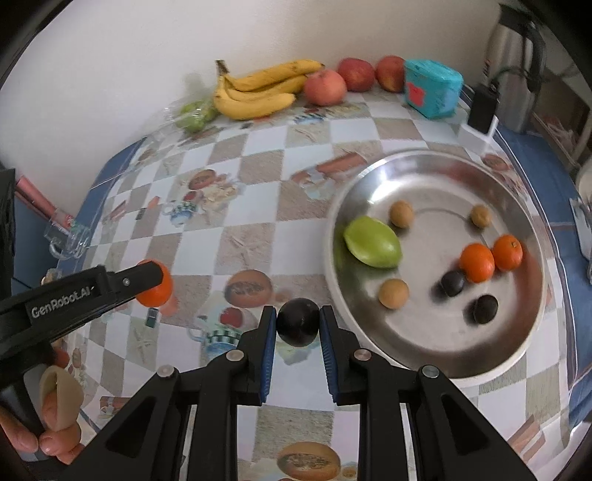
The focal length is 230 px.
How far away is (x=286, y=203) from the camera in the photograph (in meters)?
0.255

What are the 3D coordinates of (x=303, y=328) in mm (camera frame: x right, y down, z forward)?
(4, 38, 113)

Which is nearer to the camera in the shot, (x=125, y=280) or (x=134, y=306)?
(x=125, y=280)

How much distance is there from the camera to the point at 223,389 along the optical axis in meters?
0.060

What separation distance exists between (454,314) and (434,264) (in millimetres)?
51

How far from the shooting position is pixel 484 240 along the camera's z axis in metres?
0.179

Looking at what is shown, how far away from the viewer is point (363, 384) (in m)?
0.069

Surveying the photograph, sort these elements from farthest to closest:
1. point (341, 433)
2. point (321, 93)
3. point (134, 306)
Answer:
1. point (321, 93)
2. point (134, 306)
3. point (341, 433)

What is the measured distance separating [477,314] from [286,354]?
173mm

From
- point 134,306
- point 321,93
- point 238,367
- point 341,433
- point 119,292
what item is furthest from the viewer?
point 321,93

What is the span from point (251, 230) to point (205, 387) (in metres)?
0.204

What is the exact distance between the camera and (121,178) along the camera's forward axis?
0.424 m

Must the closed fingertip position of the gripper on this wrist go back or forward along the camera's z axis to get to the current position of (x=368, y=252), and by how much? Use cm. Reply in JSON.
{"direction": "forward", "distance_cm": 5.0}

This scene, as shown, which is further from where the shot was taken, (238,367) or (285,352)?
(285,352)

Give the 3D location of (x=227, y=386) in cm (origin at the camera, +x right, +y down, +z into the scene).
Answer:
(-2.2, 4.2, 6.2)

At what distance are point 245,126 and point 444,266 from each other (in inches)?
14.65

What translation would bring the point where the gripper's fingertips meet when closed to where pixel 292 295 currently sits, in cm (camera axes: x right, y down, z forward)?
(-0.4, 0.2, 7.8)

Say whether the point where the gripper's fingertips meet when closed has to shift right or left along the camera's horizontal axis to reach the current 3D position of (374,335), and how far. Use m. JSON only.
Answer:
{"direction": "right", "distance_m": 0.058}

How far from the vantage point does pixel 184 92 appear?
0.416 metres

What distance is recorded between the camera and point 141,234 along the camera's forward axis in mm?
306

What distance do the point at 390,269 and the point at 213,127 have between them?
42.4 cm

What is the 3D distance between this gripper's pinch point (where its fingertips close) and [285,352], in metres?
0.075

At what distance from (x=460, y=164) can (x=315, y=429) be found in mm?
303

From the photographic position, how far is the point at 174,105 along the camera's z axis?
1.422 feet

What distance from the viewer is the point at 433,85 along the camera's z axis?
21.3 centimetres

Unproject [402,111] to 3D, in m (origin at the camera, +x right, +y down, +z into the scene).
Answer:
(0.177, -0.236, 0.289)

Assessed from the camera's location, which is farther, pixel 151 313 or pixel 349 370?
pixel 151 313
